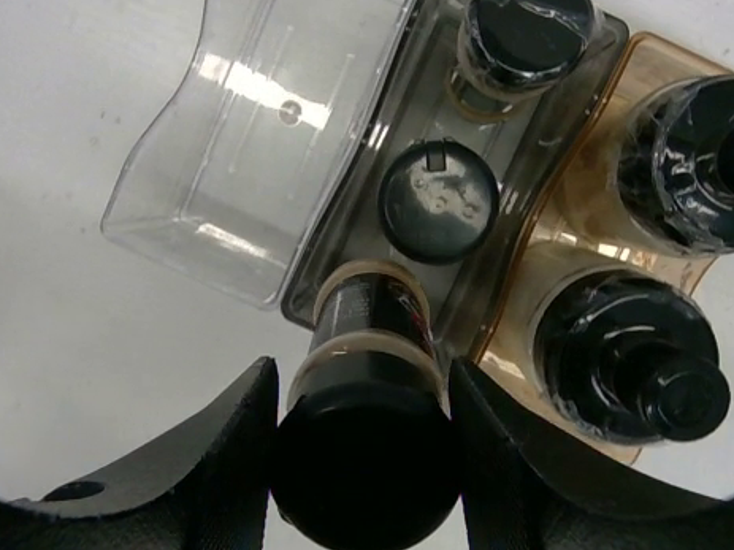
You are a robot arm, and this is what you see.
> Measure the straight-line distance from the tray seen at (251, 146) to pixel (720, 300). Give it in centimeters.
roughly 24.8 cm
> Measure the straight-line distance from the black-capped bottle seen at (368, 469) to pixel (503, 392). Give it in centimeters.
roughly 3.0 cm
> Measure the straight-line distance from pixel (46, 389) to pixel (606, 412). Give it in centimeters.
roughly 28.1 cm
